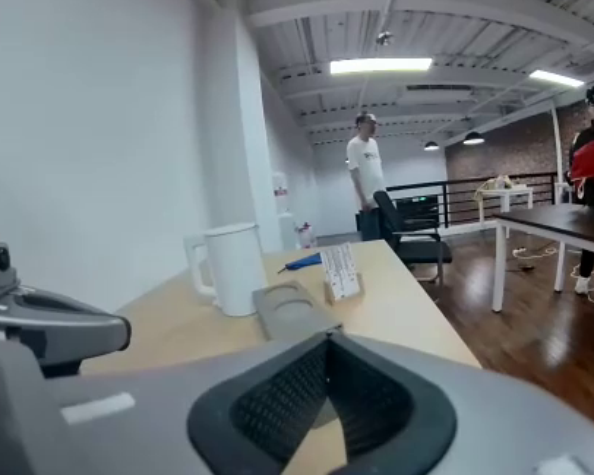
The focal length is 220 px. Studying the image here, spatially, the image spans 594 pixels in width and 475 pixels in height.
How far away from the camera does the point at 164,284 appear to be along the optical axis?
35.73 inches

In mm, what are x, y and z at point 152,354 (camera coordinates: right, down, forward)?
(-322, 256, 425)

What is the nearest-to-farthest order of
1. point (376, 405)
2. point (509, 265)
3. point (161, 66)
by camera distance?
point (376, 405) → point (161, 66) → point (509, 265)

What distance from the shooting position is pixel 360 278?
21.99 inches

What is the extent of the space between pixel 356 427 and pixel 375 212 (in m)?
2.125

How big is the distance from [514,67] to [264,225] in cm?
485.1

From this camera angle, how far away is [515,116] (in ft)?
10.045

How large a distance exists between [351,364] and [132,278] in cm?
97.0

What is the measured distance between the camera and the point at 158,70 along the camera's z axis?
0.893 m

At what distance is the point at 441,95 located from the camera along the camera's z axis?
3123mm

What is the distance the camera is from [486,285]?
157.5 centimetres

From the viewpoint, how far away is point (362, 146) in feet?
6.429

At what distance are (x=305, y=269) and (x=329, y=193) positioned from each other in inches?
184.58

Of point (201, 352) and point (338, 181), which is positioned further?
point (338, 181)

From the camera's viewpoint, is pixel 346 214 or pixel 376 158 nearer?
pixel 376 158

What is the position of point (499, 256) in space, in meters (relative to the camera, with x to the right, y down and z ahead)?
(1.357, 0.149, 1.118)

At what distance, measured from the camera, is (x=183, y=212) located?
1128 mm

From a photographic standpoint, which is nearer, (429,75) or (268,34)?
(268,34)

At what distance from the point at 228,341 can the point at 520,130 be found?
6.304 m

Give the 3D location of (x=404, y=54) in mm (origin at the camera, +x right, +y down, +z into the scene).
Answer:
(1488, -2703, 2380)

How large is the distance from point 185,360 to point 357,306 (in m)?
0.393

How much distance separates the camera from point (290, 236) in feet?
7.332

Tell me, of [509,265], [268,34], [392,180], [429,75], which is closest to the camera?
[509,265]
